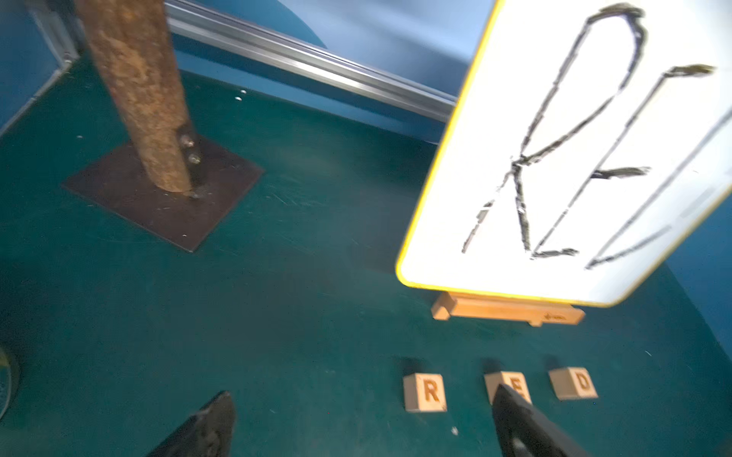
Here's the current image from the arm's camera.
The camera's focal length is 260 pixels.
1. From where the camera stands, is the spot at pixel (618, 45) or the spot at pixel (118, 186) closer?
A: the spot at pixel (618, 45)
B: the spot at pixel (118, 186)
A
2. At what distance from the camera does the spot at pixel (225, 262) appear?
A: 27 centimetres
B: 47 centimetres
A
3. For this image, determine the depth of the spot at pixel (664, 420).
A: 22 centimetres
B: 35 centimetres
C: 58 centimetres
B
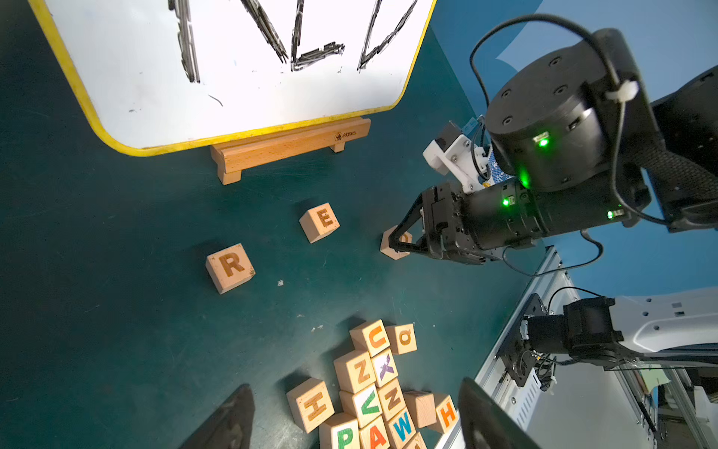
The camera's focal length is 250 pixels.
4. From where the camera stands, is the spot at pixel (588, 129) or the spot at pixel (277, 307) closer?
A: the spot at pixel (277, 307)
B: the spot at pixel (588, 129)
B
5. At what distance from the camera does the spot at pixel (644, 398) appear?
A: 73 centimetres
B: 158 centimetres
A
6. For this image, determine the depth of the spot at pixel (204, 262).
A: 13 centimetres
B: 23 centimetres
B
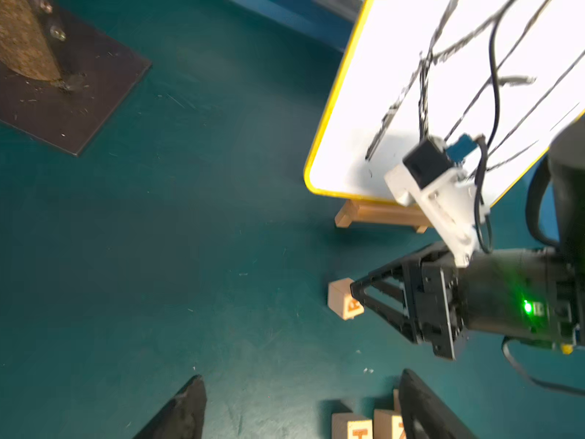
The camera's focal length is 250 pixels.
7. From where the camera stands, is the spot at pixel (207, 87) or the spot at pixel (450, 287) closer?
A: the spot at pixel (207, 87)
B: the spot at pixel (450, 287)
B
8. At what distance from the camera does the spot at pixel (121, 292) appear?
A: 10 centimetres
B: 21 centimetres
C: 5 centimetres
B
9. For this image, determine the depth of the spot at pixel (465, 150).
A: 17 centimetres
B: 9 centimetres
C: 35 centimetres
A
